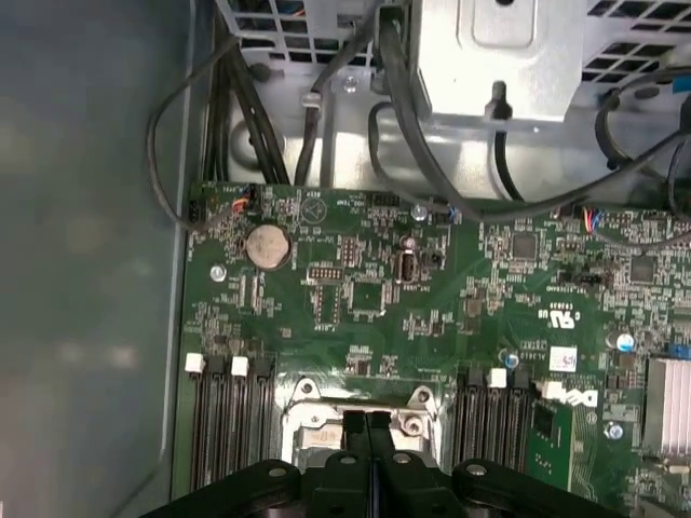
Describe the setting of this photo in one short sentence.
It is the inside of a metal computer chassis with a circuit board and cables.
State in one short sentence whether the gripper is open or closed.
The gripper looks closed, with its fingers together.
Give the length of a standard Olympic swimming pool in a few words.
50 metres
Give me the direct distance from the surface at <104, 131> to the surface at <621, 260>.
The segment joining the surface at <104, 131> and the surface at <621, 260> has a length of 8.9 inches.
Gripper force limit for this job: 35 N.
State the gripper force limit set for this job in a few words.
35 N
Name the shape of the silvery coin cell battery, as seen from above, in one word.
Round
Give the depth of the surface at <219, 122> relative to the camera.
The range from the camera to the surface at <219, 122> is 8.7 inches.
How much distance lies between the green board at <486, 271> and the surface at <337, 98>, point to point?
A straight line from the green board at <486, 271> to the surface at <337, 98> would be 4.5 inches long.
Depth estimate for the green board at <486, 271>, please.
The range from the camera to the green board at <486, 271> is 8.1 inches.
